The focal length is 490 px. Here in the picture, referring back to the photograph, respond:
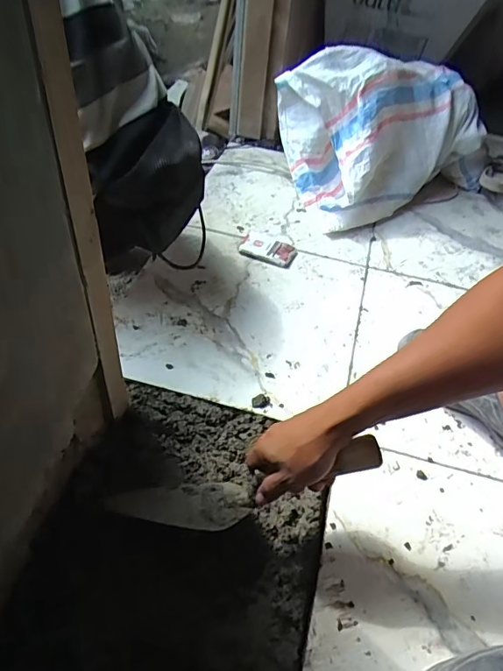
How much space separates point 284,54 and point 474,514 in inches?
40.49

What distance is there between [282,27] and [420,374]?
0.964 meters

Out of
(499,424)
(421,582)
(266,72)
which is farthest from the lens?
(266,72)

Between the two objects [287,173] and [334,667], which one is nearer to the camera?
[334,667]

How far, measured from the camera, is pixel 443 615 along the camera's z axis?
20.96 inches

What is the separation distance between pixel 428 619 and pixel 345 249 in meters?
0.666

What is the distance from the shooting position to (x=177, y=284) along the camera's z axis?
0.867 meters

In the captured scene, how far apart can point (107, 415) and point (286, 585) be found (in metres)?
0.297

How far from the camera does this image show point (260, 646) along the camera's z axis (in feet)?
1.632

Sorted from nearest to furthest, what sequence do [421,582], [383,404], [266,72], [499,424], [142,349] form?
1. [383,404]
2. [421,582]
3. [499,424]
4. [142,349]
5. [266,72]

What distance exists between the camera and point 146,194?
0.643m

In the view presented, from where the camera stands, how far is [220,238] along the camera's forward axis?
94.9cm

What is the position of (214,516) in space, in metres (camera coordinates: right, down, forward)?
(-0.039, 0.192, 0.517)

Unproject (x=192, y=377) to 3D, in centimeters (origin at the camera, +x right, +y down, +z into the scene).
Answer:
(-8.8, 6.2, 72.3)

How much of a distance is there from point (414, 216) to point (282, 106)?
0.376 meters

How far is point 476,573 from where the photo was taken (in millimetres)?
567

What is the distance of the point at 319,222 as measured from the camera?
1013 mm

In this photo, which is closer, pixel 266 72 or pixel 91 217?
pixel 91 217

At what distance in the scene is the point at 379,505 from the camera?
0.614m

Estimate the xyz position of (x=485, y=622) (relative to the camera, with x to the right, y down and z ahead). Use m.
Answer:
(0.255, 0.313, 0.532)

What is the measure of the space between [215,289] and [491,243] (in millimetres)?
623

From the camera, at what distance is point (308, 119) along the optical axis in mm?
1018

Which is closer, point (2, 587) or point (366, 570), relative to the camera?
point (2, 587)
